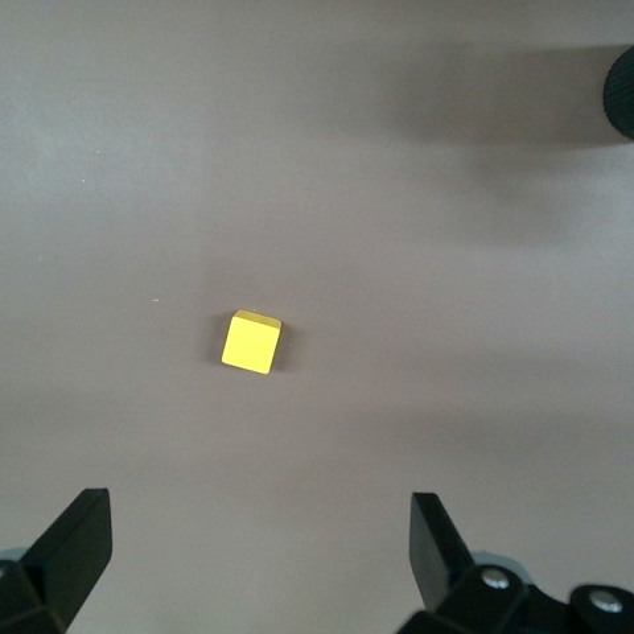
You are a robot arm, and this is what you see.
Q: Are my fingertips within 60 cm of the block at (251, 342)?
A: Yes
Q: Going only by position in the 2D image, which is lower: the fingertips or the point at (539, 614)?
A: The point at (539, 614)
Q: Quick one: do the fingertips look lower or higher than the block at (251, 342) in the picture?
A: Lower
